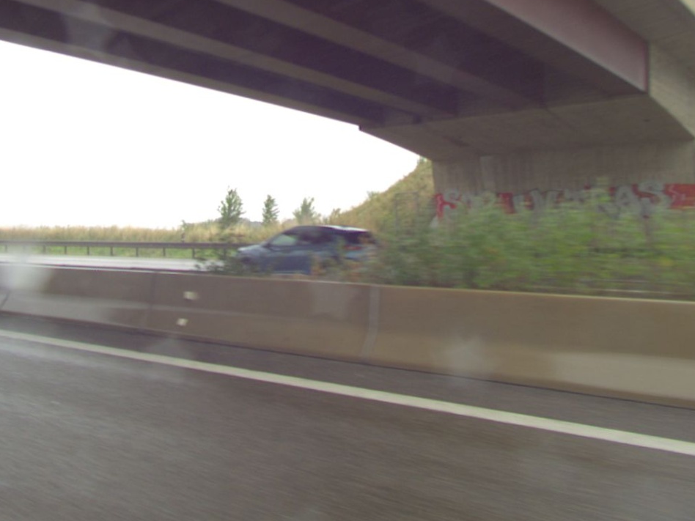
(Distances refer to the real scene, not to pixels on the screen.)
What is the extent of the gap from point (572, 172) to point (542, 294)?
23747mm

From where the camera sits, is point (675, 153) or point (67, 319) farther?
point (675, 153)

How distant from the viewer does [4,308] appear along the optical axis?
37.6ft

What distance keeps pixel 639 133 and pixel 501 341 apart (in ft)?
70.9

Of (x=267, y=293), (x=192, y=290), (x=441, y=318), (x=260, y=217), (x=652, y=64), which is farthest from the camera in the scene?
(x=260, y=217)

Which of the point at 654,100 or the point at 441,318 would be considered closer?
the point at 441,318

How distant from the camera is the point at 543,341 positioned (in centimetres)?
705

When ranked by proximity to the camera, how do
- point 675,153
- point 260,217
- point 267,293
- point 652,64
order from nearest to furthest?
point 267,293
point 652,64
point 675,153
point 260,217

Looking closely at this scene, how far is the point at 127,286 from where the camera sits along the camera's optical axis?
9.99 meters

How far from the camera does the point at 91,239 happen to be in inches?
1669

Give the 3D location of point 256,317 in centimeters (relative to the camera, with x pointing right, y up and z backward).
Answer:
(-109, -67, -877)

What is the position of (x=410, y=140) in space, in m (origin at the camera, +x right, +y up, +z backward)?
(2.37, 4.52, -28.75)

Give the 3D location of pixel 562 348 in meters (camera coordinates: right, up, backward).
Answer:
(1.85, -0.74, -6.89)

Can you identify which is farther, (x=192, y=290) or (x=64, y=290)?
(x=64, y=290)

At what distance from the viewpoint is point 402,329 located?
7740mm

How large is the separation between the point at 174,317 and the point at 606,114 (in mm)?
19206

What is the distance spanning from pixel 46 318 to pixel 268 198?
50.9 meters

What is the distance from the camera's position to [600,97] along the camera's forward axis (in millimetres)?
23430

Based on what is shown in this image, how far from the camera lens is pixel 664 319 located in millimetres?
6521

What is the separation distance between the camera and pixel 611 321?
265 inches

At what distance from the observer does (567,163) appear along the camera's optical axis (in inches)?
1168

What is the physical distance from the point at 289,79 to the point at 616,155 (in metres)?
14.0

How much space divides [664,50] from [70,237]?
3391cm
